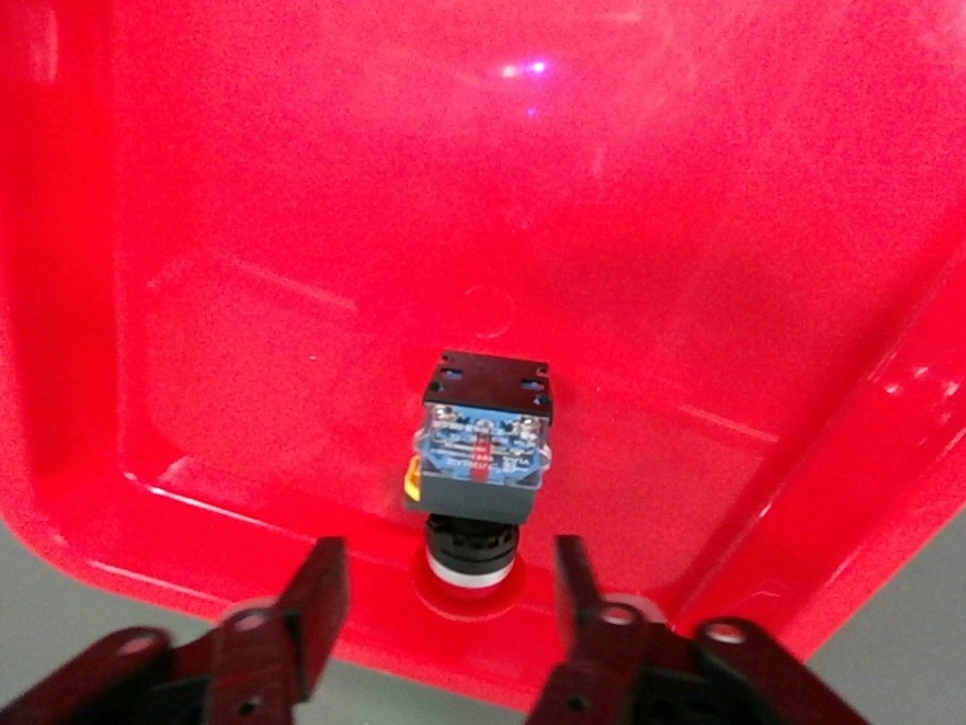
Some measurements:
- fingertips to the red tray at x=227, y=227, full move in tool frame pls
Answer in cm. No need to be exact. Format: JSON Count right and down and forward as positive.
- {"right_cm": -6, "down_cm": -10, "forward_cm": 1}
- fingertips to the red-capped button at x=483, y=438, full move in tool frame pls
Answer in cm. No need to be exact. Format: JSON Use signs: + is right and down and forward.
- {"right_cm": 1, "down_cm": -5, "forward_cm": -1}
